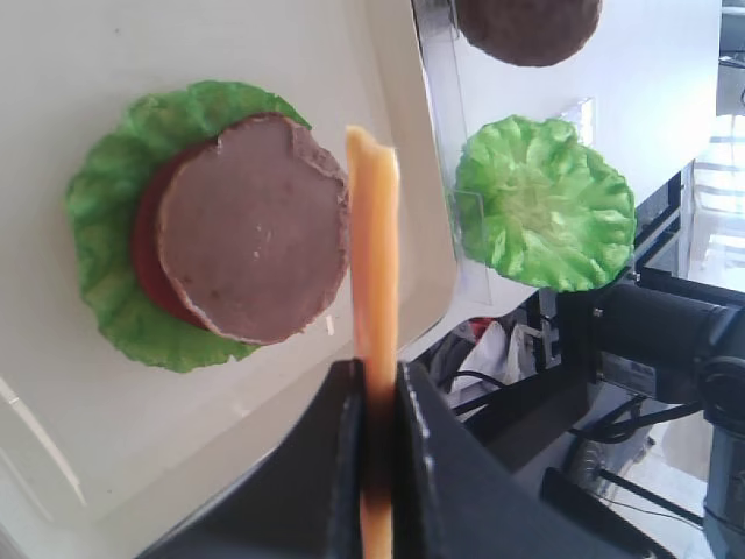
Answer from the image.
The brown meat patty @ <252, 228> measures 8.5 cm across.
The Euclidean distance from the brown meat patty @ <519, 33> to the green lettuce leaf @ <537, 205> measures 10.2 cm.
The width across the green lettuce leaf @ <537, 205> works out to 9.8 cm.
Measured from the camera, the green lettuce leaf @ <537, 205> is 34.9 cm away.
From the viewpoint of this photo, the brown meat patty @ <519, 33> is 29.7 cm away.
